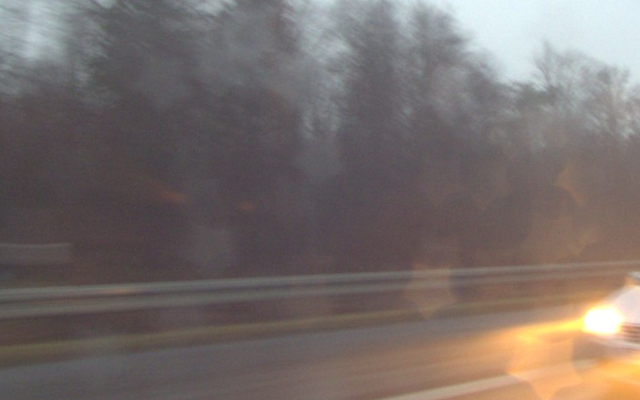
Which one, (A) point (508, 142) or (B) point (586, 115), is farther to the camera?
(B) point (586, 115)

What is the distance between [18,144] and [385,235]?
1517 cm

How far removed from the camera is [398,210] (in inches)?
1212

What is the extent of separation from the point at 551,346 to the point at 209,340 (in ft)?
14.4

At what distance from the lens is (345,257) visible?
3664cm

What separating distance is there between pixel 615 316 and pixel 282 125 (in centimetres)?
2778

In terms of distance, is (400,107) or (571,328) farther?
(400,107)

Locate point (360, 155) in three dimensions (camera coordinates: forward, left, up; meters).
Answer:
(36.65, -2.01, 2.10)

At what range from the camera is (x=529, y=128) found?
1809 inches

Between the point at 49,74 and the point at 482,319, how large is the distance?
2593 centimetres

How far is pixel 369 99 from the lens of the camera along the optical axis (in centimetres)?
3701

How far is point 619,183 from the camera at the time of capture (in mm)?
54577

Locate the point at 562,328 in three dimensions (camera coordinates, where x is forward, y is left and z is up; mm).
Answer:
(11001, -3627, -1854)

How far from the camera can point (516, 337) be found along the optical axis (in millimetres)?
9986

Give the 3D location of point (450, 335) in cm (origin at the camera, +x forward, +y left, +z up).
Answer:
(1044, -185, -185)

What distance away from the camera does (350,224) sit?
36515 millimetres

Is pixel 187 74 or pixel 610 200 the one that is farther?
pixel 610 200

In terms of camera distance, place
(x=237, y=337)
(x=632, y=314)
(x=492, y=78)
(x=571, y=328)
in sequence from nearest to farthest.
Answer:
1. (x=632, y=314)
2. (x=237, y=337)
3. (x=571, y=328)
4. (x=492, y=78)

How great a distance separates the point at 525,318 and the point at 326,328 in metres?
3.54

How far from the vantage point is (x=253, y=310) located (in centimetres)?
1583

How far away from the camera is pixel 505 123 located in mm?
45988

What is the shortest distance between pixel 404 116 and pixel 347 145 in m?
11.6

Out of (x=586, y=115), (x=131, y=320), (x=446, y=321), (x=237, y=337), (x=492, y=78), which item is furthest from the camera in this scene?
(x=586, y=115)
